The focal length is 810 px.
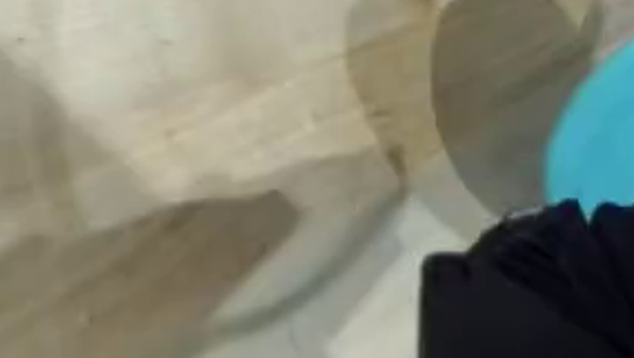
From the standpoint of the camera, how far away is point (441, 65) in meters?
0.269

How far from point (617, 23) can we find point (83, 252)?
0.247 metres

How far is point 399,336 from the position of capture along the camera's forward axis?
27.2cm

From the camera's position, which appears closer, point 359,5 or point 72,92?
point 72,92

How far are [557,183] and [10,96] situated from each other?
0.142 metres

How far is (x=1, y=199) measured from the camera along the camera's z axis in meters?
0.183

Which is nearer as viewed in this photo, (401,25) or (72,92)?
(72,92)

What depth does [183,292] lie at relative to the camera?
21.6 centimetres

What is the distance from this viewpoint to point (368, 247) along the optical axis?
0.843ft

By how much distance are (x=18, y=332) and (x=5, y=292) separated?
10mm

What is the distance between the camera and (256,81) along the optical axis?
221 millimetres

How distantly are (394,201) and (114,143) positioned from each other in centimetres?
9.8

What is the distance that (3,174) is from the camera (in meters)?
0.183

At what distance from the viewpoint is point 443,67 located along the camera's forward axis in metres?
0.269

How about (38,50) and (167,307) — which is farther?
(167,307)

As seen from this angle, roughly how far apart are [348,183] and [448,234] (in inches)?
2.07

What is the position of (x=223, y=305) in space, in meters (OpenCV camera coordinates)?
(-0.025, 0.034, 0.225)

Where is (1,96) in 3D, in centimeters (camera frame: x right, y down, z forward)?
(-6.6, -1.8, 18.0)

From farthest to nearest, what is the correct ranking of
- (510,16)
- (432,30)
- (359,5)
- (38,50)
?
1. (510,16)
2. (432,30)
3. (359,5)
4. (38,50)

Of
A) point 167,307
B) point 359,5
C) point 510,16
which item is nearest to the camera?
point 167,307

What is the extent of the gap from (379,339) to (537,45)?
12.7 cm

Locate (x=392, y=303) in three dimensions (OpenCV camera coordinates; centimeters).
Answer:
(2.5, 4.1, 26.7)

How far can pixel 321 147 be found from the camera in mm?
239
